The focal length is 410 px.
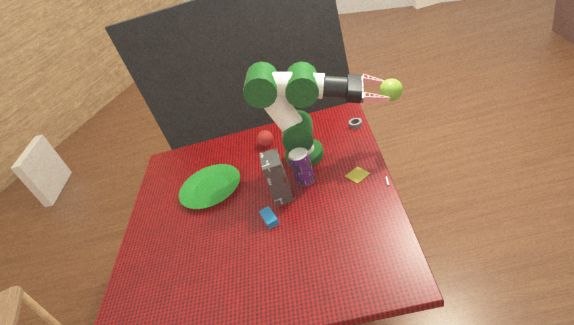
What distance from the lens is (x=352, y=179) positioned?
1.331 m

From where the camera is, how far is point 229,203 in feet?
4.620

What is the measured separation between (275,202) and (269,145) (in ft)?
1.175

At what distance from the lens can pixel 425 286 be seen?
3.215 ft

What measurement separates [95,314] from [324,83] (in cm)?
159.9

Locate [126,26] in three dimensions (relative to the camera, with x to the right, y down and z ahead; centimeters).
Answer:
(-66.9, -57.0, 170.2)

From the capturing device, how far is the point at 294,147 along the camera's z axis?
4.591 ft

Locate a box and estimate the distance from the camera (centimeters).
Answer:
(275, 177), 126.1 centimeters

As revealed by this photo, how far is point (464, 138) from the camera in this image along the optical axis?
88.75 inches

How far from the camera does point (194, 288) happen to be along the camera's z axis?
3.808ft

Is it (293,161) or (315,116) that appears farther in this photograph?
(315,116)

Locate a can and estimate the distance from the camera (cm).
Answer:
(301,166), 131.6 cm

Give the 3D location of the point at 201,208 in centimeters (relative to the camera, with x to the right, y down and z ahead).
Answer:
(-29.5, 15.7, 140.1)

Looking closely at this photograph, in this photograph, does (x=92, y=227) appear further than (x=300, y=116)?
Yes

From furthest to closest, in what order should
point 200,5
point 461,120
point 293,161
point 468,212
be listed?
point 461,120 → point 468,212 → point 200,5 → point 293,161

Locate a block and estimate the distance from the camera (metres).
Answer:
(269, 217), 1.272 metres

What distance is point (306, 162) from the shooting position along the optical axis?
1.317m

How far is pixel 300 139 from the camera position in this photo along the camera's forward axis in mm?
1378

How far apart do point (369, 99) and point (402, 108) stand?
4.714 feet

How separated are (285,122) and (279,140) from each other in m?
0.275
